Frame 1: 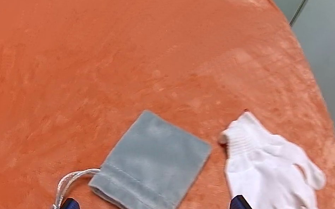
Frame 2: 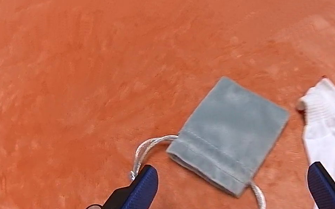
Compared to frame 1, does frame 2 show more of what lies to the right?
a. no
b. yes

a

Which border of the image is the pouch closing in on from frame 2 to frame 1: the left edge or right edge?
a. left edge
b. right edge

a

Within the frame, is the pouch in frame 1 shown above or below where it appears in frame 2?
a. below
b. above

a

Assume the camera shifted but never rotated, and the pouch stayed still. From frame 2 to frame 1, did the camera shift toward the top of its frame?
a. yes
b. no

a

